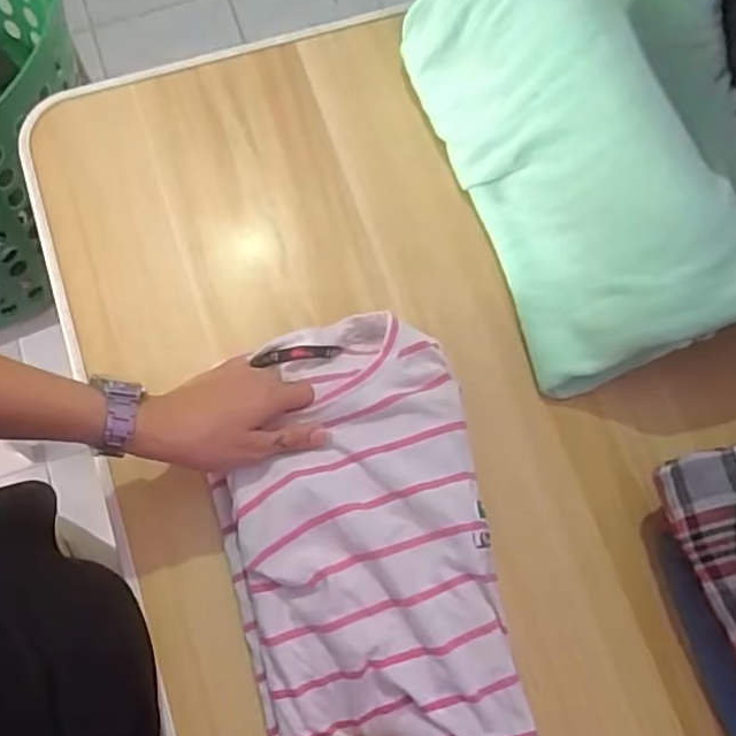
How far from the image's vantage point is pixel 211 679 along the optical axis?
1.498 ft

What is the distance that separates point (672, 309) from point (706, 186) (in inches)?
2.97

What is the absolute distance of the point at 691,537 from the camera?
450mm

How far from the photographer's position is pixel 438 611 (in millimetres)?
442

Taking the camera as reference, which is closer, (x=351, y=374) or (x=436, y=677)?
(x=436, y=677)

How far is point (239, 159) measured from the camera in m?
0.570

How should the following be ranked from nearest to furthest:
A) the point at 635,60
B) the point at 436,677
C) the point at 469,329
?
the point at 436,677 → the point at 635,60 → the point at 469,329

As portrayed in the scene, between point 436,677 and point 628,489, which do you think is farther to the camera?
point 628,489

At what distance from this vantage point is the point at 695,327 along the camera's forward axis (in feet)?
1.557

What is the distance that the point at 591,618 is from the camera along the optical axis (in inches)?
19.76

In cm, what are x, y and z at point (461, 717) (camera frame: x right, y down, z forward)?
(5.5, 21.1, 42.8)

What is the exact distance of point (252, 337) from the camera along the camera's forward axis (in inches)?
20.99

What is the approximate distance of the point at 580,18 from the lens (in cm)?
50.9

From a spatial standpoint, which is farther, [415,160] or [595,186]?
[415,160]

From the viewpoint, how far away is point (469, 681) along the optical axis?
42.9 cm

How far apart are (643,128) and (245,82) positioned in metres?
0.298

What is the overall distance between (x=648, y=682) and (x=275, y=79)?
51.8 centimetres

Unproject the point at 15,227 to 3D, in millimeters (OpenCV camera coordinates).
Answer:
(-367, -146, 721)

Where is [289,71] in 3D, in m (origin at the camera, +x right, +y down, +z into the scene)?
(-0.066, -0.236, 0.590)

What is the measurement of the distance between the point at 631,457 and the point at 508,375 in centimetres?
10.1

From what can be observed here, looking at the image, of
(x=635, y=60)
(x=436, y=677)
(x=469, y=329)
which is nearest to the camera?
(x=436, y=677)

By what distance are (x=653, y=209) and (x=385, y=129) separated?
21.4cm

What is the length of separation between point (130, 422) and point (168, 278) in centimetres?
16.9
